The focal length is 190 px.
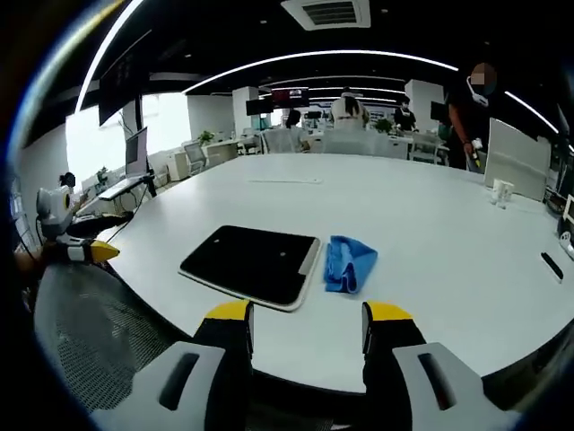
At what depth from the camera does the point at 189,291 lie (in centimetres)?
24.1

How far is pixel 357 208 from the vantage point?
17.76 inches

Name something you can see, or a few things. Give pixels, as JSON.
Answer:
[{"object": "mesh chair", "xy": [99, 332]}]

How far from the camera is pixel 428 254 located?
0.273 metres

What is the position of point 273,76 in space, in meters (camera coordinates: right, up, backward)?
(-0.817, 4.636, -4.976)

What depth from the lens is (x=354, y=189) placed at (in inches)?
22.25

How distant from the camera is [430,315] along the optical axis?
0.561 ft

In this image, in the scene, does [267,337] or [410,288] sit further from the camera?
[410,288]

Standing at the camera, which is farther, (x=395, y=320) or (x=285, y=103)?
(x=285, y=103)

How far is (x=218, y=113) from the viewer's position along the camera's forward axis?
555.9 cm

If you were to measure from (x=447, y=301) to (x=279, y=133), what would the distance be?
2448 mm

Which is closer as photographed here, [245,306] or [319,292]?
[245,306]

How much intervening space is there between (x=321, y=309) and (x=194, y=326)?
0.553 feet

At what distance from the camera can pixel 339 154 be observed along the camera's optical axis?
1136mm

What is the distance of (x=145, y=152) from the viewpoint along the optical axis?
67.4 centimetres

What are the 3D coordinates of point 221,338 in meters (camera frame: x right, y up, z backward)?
(-0.032, -0.052, -0.062)

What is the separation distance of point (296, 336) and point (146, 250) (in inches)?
15.61

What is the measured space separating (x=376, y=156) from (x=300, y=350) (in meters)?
1.149
